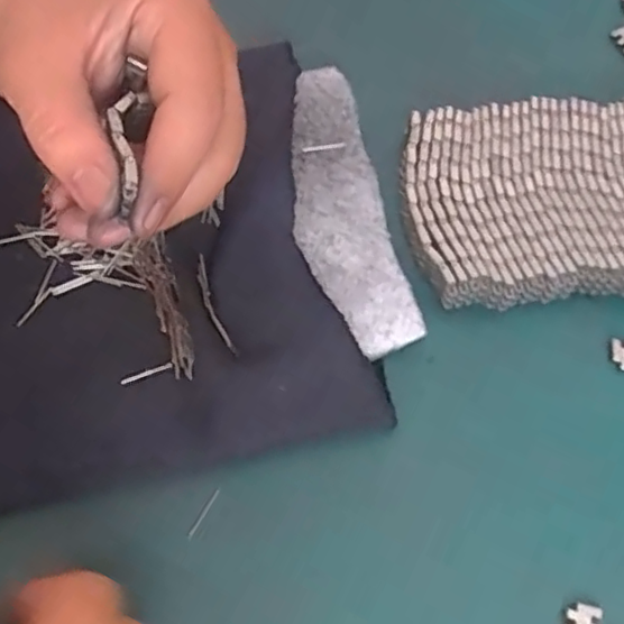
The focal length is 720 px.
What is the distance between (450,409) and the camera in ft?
0.930

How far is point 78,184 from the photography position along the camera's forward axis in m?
0.220

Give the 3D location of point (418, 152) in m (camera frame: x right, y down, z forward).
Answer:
(0.045, -0.068, 0.306)

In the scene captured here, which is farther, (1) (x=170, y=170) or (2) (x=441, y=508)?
(2) (x=441, y=508)

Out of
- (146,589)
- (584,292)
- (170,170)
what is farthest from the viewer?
(584,292)

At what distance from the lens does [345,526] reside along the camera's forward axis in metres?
0.266

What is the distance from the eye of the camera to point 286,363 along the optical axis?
0.901 ft

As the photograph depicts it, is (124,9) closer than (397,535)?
Yes

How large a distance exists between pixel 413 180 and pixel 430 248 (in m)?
0.033

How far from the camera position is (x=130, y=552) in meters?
0.265

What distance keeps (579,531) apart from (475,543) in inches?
1.52

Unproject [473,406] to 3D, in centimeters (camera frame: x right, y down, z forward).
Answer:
(6.4, 3.8, 28.4)

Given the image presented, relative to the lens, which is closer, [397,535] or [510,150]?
[397,535]

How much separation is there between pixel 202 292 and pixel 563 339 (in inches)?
5.82

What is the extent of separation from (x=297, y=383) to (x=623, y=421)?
0.129m

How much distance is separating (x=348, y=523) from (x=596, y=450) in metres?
0.100

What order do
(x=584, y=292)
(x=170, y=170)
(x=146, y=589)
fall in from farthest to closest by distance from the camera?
(x=584, y=292) → (x=146, y=589) → (x=170, y=170)

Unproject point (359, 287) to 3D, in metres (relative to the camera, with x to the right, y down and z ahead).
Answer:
(0.019, -0.010, 0.291)

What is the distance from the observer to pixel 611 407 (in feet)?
0.918

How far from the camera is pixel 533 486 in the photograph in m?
0.270

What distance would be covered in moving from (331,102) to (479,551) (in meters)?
0.201

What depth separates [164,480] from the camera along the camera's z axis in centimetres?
27.2

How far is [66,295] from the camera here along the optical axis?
293 mm
